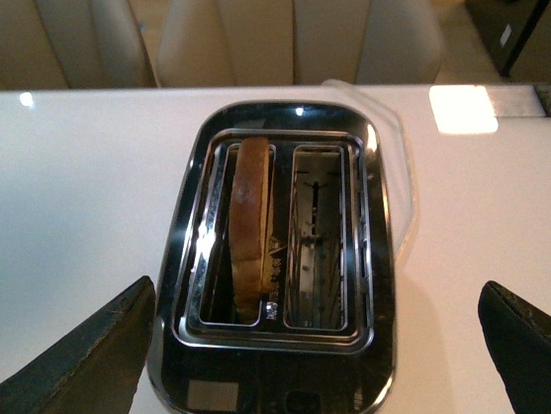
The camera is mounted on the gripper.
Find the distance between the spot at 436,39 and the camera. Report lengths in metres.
0.640

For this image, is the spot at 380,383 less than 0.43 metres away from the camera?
yes

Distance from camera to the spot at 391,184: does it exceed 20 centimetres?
yes

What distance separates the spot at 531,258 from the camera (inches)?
17.9

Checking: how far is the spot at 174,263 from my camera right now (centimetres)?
26.1

